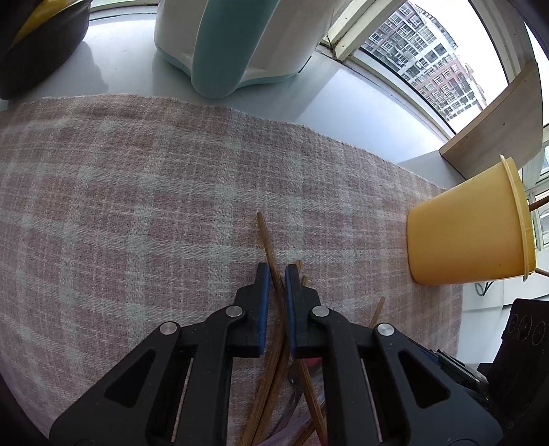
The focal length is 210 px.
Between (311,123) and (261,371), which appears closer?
(261,371)

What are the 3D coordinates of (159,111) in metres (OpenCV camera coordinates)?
(-0.085, -0.077, 0.124)

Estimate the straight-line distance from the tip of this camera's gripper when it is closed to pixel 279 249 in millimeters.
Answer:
14

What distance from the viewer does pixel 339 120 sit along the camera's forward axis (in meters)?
0.208

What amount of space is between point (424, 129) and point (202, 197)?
0.492 metres

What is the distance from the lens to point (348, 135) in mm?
206

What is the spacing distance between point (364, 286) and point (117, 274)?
0.578 feet

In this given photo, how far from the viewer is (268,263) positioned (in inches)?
5.03

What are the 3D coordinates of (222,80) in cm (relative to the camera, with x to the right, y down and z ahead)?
(-3.2, -8.2, 10.6)

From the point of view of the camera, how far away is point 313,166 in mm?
168

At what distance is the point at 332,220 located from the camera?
0.524ft

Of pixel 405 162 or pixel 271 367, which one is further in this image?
pixel 405 162

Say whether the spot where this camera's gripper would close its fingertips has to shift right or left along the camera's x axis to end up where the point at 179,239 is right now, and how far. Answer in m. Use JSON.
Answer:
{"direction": "left", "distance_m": 0.054}

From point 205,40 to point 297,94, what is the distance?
0.137 meters

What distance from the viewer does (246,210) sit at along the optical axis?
13.3cm

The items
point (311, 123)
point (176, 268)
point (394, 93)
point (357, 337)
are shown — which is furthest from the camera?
point (394, 93)

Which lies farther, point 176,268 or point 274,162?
point 274,162

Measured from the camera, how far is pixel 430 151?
0.333 metres

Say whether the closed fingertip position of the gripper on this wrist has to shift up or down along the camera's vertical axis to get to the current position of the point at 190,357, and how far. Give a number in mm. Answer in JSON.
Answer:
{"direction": "down", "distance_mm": 19}

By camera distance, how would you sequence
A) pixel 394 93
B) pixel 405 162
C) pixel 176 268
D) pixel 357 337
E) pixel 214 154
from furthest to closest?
pixel 394 93
pixel 405 162
pixel 214 154
pixel 176 268
pixel 357 337

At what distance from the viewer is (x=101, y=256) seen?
0.088 m

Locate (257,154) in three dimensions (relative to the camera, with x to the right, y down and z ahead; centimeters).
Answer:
(-1.3, -4.5, 14.8)

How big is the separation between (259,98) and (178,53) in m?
0.085

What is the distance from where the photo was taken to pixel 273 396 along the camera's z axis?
99mm

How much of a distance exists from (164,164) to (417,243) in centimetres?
23.6

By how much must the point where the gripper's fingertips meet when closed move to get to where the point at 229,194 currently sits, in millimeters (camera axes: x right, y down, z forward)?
(-29, -49, 1)

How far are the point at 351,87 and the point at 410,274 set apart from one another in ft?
0.871
